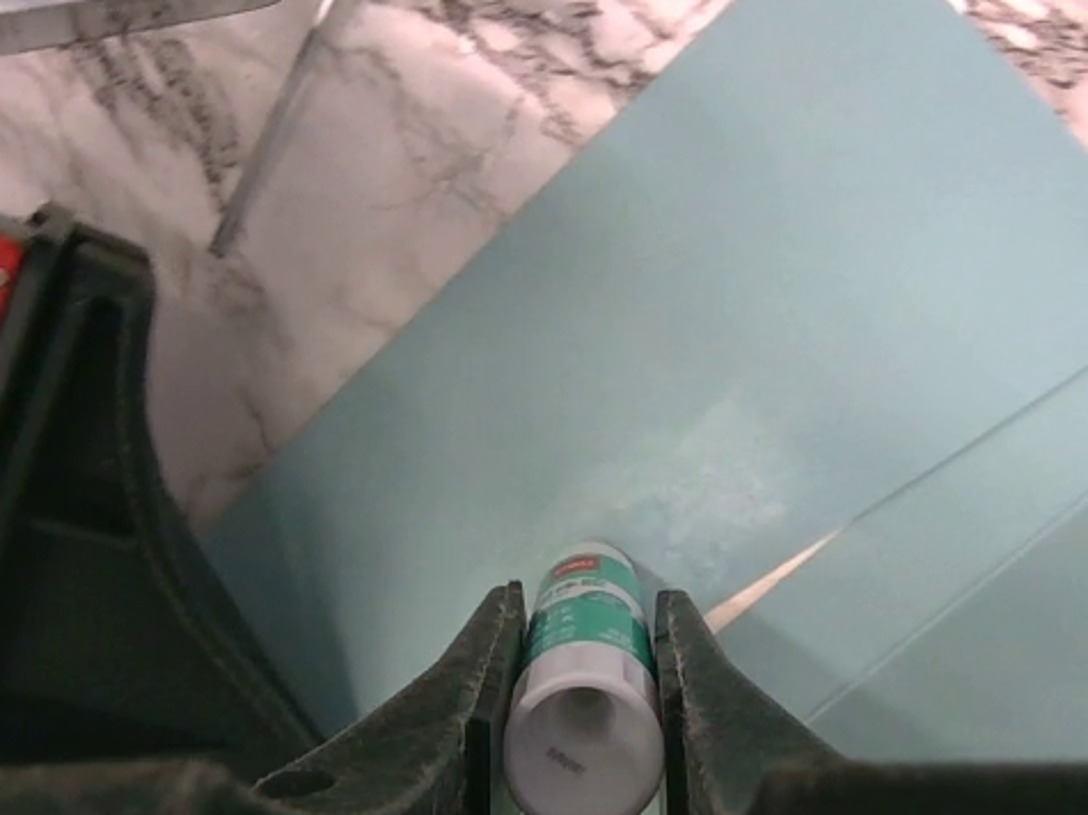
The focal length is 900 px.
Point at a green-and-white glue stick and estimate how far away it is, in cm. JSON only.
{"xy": [582, 706], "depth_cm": 10.8}
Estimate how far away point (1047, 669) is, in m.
0.164
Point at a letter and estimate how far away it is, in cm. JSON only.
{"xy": [777, 573], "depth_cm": 17.1}
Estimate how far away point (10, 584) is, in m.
0.127
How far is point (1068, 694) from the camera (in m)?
0.164
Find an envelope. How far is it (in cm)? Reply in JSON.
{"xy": [816, 282], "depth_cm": 16.6}
